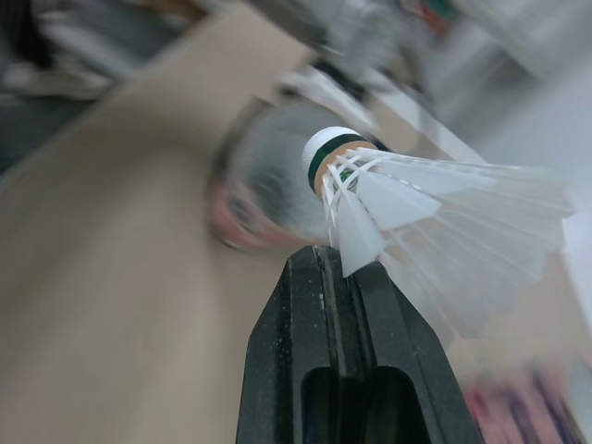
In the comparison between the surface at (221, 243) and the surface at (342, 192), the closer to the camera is the surface at (342, 192).
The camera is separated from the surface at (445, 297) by 107 millimetres.
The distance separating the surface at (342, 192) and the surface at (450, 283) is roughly 43 millimetres.
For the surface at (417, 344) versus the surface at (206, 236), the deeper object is the surface at (206, 236).
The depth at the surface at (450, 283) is 106 millimetres.
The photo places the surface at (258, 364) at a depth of 60 millimetres.
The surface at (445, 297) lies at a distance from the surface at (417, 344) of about 51 millimetres.
